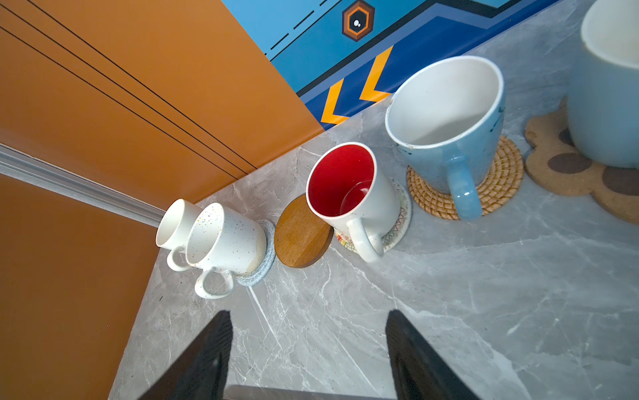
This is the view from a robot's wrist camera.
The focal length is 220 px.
Q: Please state the horizontal and vertical adjustment that aligns the gripper's axis with the bare brown coaster at (560, 168).
A: Right 22.0 centimetres; up 1.8 centimetres
Q: Are the gripper and the red-inside cup aligned to within 2 centimetres? True or false?
A: False
Q: What is the fingertip distance to the rattan coaster at (498, 188)?
A: About 22.8 centimetres
